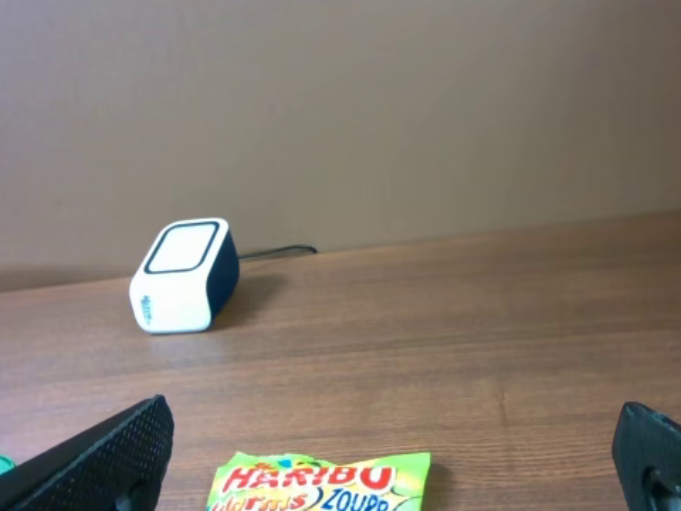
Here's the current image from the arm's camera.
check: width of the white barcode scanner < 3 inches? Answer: No.
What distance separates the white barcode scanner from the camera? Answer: 19.0 inches.
